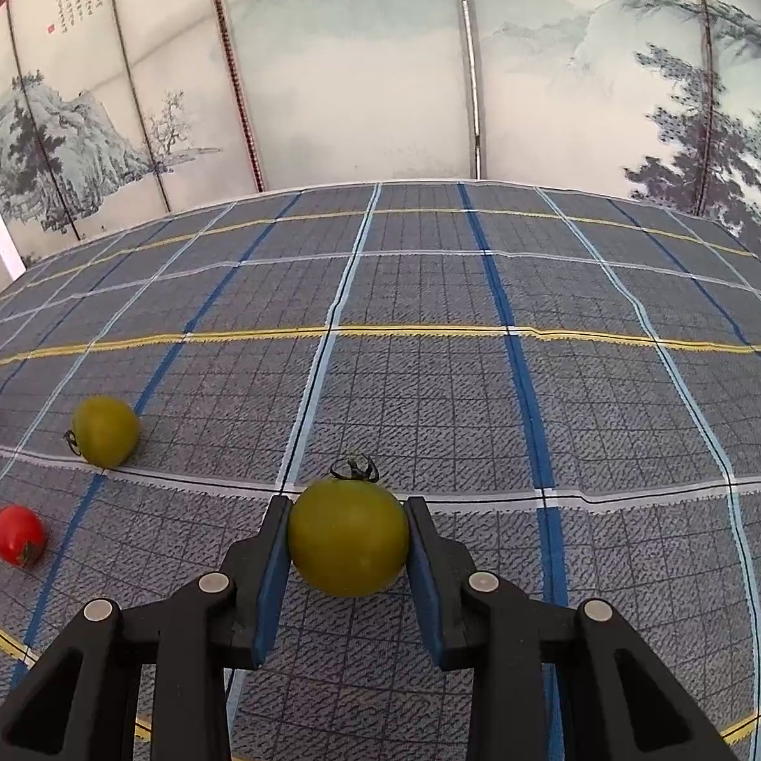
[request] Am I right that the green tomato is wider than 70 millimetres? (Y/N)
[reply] N
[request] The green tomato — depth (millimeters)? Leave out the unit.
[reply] 92
